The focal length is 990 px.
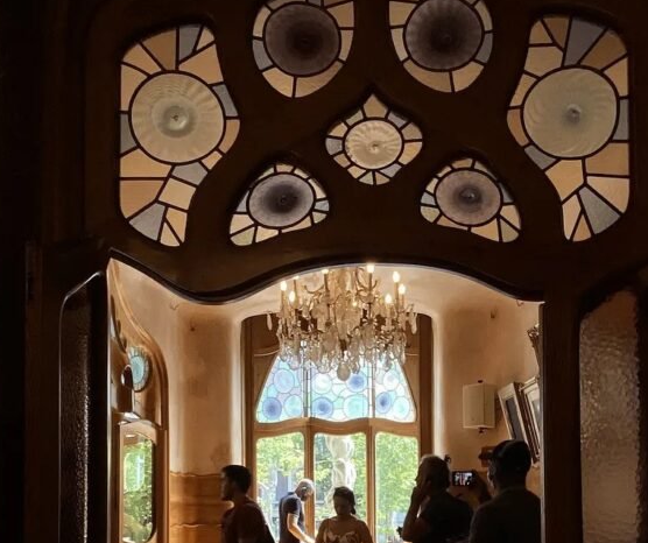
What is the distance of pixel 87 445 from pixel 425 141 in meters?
1.37

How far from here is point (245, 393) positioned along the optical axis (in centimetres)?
937

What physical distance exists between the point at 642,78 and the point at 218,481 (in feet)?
21.3

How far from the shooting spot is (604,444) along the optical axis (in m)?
2.70

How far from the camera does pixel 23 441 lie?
2.67 meters

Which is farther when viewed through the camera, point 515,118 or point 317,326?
point 317,326

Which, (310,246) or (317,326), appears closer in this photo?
(310,246)

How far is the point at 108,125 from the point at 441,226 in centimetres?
105

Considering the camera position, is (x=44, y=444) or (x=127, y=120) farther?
(x=127, y=120)

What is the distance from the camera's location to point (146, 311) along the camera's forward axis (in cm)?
773

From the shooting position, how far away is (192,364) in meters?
8.93

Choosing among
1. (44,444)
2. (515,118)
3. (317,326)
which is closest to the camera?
(44,444)

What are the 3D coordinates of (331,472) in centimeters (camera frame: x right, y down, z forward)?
(7, 195, 953)

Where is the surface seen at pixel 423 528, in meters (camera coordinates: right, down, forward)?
(0.47, 1.21, 4.62)

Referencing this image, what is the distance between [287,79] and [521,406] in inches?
200

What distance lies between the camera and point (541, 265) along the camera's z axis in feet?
9.19

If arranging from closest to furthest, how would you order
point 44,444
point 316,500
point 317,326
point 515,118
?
point 44,444, point 515,118, point 317,326, point 316,500

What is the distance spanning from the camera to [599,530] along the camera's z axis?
2.66 meters

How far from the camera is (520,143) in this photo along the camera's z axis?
292 centimetres

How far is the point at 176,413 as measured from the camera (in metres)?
8.42

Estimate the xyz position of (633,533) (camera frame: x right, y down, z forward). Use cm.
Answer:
(82, 70, 258)

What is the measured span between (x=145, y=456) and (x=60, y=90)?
15.6 feet

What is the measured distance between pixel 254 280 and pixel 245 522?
110 inches
